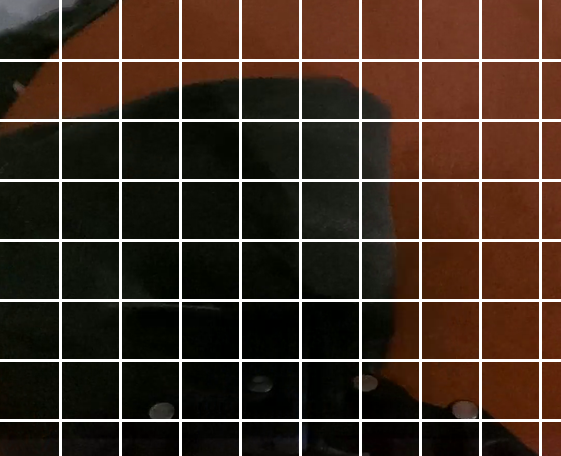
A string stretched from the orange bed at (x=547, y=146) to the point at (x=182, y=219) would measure 0.17 m.
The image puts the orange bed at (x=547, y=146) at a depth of 0.10 m.
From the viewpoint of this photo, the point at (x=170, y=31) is 0.27 m away.
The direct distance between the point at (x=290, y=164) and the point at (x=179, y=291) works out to 0.08 m.
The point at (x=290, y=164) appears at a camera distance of 0.14 m.
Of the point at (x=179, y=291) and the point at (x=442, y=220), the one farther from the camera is the point at (x=179, y=291).
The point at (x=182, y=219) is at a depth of 0.14 m.
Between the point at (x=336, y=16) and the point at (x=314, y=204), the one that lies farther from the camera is the point at (x=336, y=16).
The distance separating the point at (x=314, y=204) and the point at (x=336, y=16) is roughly 0.16 m.
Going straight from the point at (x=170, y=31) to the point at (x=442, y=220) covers 0.31 m.
